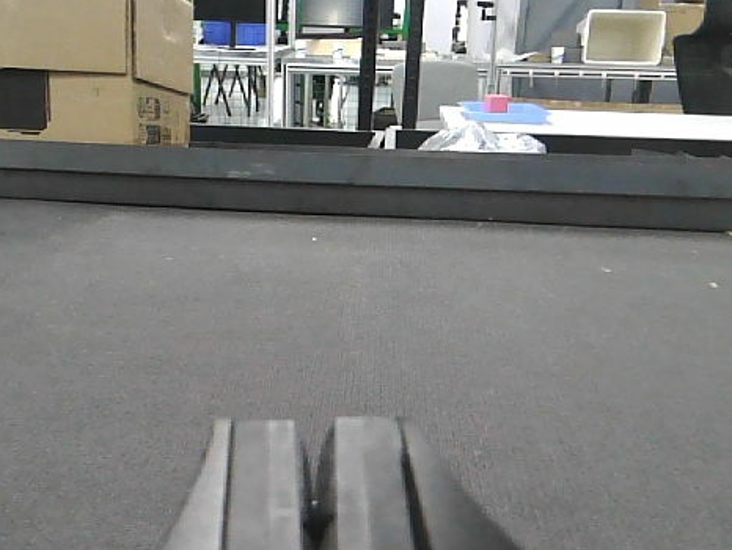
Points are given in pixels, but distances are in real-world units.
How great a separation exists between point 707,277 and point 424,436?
44.8 centimetres

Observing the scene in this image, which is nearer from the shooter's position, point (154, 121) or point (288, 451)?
point (288, 451)

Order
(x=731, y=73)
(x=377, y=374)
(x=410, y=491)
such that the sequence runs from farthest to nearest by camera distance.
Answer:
1. (x=731, y=73)
2. (x=377, y=374)
3. (x=410, y=491)

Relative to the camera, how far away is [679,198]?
0.959m

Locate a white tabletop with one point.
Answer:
(627,126)

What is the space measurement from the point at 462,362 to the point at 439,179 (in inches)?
16.39

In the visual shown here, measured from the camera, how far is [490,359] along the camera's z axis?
580mm

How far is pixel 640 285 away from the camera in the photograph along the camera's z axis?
29.77 inches

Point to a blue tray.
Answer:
(525, 112)

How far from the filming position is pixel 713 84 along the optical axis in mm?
2794

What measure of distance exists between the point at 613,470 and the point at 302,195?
60.1 cm

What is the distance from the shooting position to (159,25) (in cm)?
101.9

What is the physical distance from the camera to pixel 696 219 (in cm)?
96.8

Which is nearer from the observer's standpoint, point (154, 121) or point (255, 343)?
point (255, 343)

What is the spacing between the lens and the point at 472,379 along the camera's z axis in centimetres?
54.4

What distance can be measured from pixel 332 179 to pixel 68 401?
1.720 ft

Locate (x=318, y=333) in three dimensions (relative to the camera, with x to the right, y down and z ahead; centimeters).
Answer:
(-3.8, 4.7, 61.0)

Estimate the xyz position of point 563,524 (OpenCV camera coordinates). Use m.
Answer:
(0.096, 0.123, 0.394)

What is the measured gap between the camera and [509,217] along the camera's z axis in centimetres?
96.3
